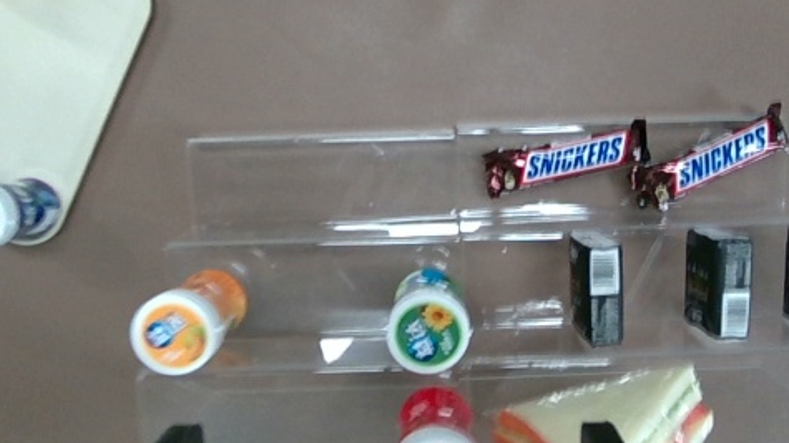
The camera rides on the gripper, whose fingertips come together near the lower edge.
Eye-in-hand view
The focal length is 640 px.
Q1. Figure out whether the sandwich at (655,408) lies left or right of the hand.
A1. Right, judging by the image.

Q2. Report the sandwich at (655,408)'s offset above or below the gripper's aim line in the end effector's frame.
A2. It's 10.5 centimeters down in the gripper's frame.

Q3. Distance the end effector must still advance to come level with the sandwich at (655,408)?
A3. Roughly 24.0 centimeters.

